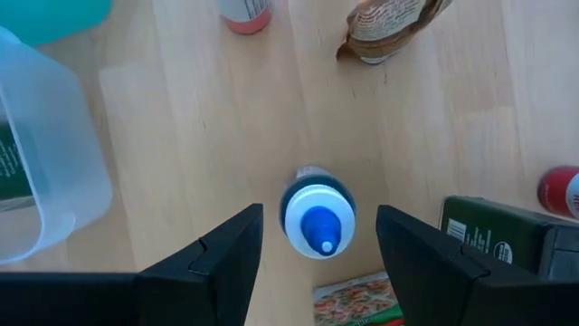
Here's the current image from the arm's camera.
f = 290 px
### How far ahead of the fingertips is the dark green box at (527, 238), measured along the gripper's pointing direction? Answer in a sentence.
Looking down the gripper's axis, the fingertips are behind the dark green box at (527, 238) by 0.6 inches.

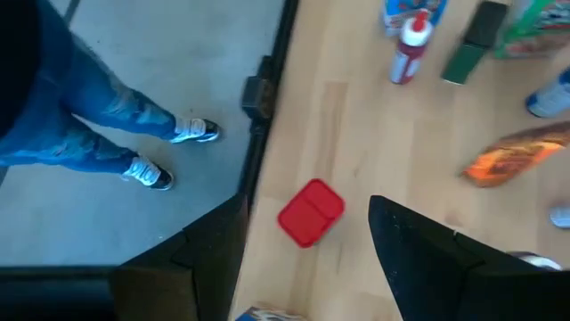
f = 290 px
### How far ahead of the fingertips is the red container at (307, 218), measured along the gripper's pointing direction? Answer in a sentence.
Looking down the gripper's axis, the fingertips are behind the red container at (307, 218) by 6.2 inches.

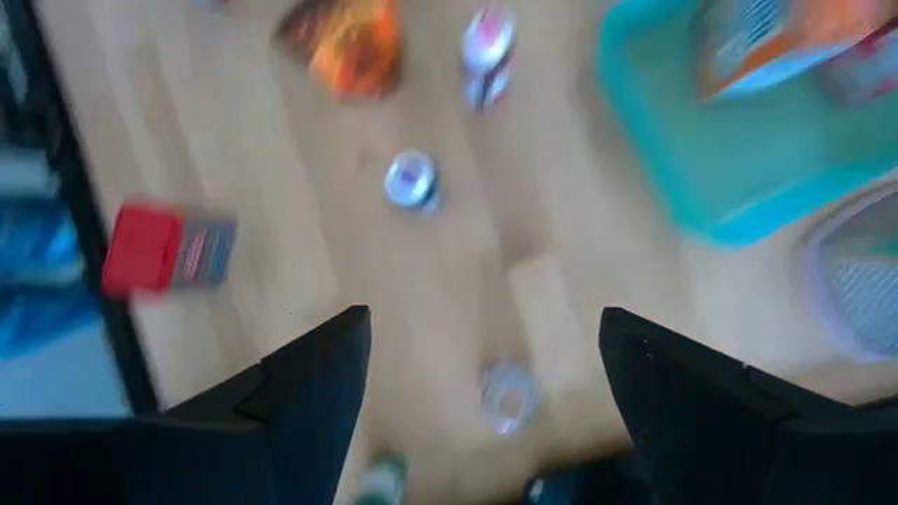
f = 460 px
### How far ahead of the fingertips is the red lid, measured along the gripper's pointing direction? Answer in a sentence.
Looking down the gripper's axis, the fingertips are behind the red lid by 7.8 inches.

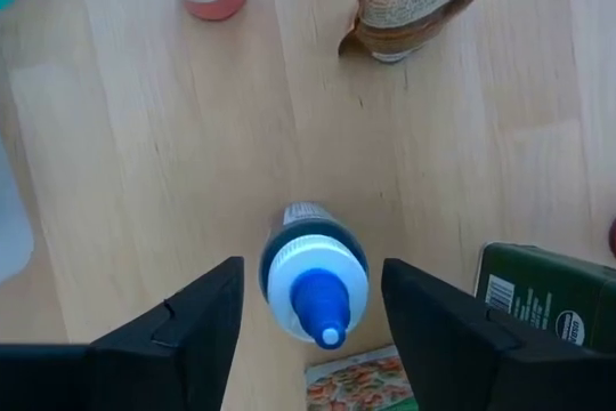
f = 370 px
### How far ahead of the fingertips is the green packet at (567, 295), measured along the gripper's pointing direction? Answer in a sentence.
Looking down the gripper's axis, the fingertips are behind the green packet at (567, 295) by 0.7 inches.

